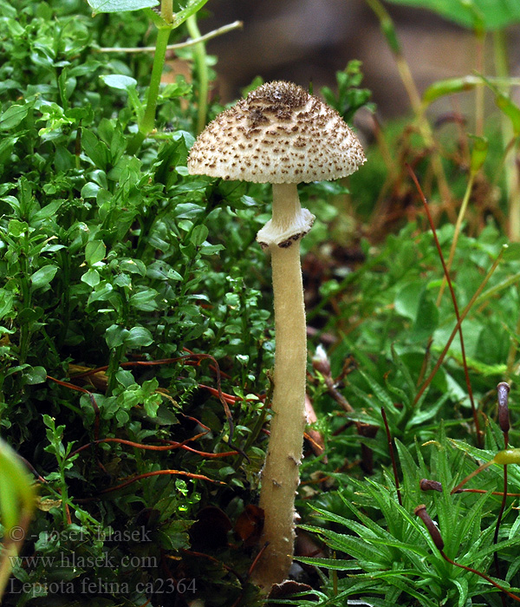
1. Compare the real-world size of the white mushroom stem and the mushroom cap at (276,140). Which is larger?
The white mushroom stem, I'd say.
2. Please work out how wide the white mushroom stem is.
Best guess: 0.4 cm.
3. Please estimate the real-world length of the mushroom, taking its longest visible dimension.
6.1 cm.
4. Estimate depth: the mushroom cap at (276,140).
It's about 10.4 cm away.
